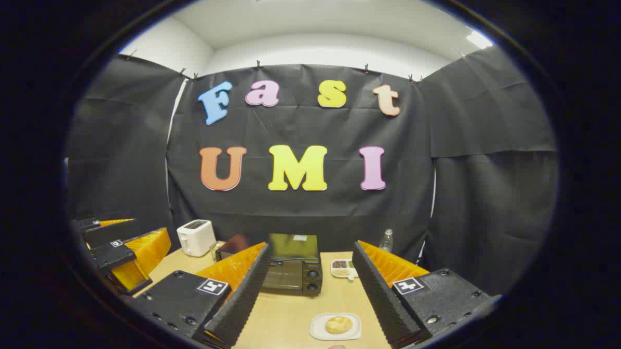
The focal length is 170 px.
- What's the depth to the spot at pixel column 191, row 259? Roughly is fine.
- It's roughly 55 cm from the lens.
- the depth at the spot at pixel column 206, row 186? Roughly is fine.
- The camera is 89 cm from the spot at pixel column 206, row 186.
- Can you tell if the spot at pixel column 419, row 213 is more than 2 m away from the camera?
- No.
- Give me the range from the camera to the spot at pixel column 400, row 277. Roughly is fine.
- Roughly 7 cm.
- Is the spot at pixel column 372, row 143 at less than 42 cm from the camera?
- No.
